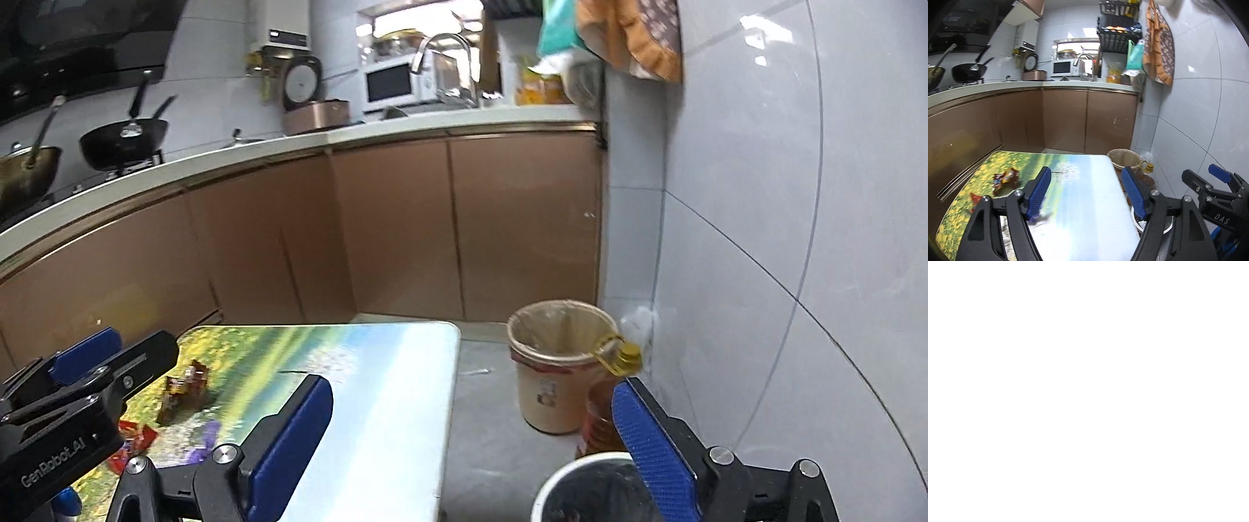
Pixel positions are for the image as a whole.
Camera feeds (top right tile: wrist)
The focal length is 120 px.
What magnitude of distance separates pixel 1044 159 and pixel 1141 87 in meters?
0.849

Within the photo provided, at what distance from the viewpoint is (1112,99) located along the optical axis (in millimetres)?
1044

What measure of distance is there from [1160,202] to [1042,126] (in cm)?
126.5

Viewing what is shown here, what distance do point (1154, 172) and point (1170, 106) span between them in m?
0.502

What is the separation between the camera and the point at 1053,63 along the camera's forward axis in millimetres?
1479

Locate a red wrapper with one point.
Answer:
(975,198)

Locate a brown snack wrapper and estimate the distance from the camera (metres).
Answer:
(1005, 178), 0.305 metres

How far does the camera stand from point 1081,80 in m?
1.479

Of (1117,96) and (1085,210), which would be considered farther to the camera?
(1117,96)

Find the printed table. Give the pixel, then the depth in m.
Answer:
(1080,200), 0.322 m

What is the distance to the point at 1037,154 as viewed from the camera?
1.768 ft

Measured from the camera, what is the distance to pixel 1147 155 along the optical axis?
3.018 feet

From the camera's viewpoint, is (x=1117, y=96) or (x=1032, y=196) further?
(x=1117, y=96)

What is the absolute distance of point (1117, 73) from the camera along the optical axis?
1.366 metres

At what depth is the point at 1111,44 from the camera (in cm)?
109.1

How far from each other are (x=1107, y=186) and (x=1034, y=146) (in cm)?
91.9

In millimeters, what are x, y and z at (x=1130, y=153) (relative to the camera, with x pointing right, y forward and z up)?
(367, 977, -150)

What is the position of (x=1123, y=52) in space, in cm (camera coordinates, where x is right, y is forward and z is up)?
(47.0, 129.3, 106.4)

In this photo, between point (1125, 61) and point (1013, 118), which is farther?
point (1125, 61)

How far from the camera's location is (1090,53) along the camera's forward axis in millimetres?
1431
